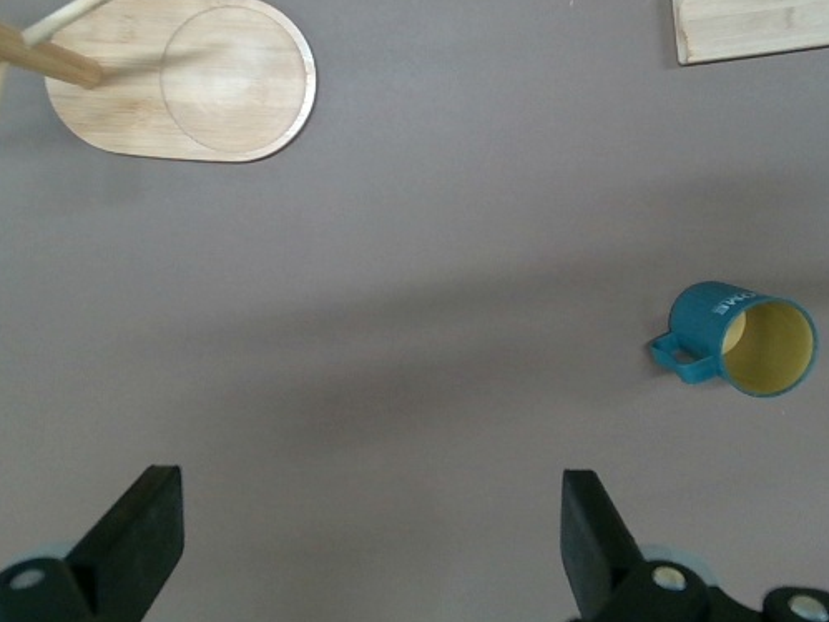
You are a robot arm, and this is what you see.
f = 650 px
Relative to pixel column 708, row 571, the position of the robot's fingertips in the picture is higher.
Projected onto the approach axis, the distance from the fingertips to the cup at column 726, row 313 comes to 0.348 m.
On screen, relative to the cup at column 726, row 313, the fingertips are lower.
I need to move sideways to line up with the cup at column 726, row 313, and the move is 0.259 m to the right.
